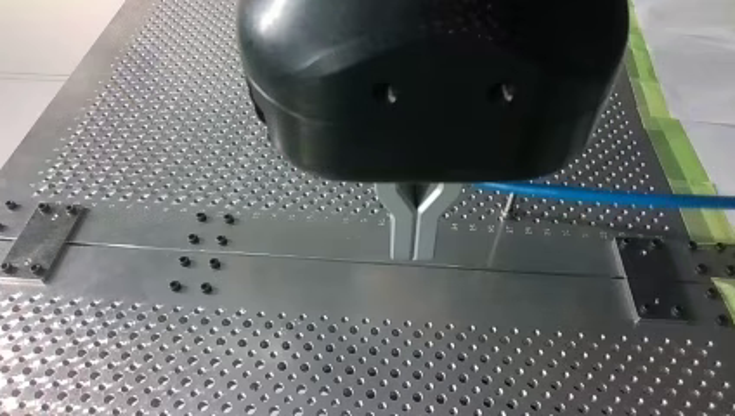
how far away is the spot at [240, 293] from the camera in this shot
I need it in centimetres.
51.6 centimeters
how far the spot at [699, 25] from the spot at [103, 129]
I need it in centimetres.
93.7 centimeters
Give me the depth of the spot at [97, 380]. I need it in centimetres.
45.7 centimeters
the spot at [276, 238] vs the spot at [699, 25], which is further away
The spot at [699, 25]
the spot at [103, 129] or the spot at [357, 396] nearer to camera
The spot at [357, 396]
Determine whether the spot at [97, 345] is located at a distance greater than 80 centimeters from the camera. True or false?
False
Now find how far the spot at [276, 238] is from the spot at [240, 293]. I need it in centimetres.
7.5 centimeters
